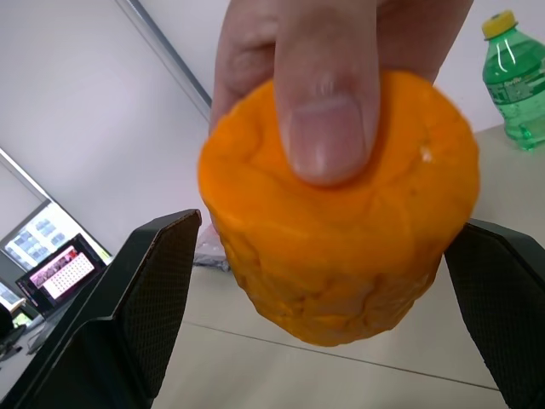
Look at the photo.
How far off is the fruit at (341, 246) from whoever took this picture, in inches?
Somewhere near 2.5 in.

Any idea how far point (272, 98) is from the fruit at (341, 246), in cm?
That's roughly 3.8 cm.

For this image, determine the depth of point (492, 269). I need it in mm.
Its depth is about 72 mm.

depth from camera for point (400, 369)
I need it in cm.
It's roughly 27.2 cm from the lens.

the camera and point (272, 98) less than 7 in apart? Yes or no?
yes

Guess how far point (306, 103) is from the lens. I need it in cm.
Looks like 6.6 cm.

